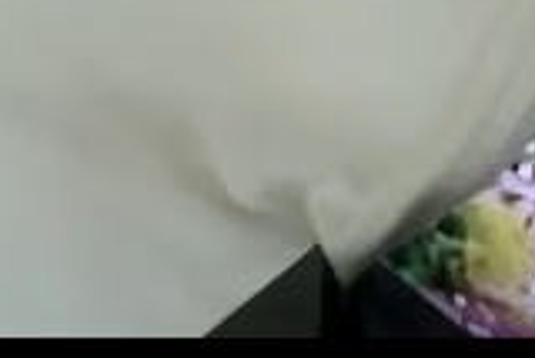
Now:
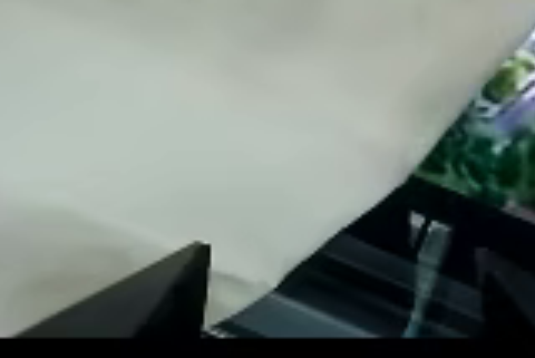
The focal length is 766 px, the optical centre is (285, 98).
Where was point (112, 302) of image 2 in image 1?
on the gripper
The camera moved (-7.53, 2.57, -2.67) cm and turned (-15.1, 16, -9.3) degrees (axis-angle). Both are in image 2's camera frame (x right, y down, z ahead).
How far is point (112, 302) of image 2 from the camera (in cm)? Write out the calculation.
Same point in image 1: it moves with the camera, so can't triangulate
Depth ≈ 12.1 cm
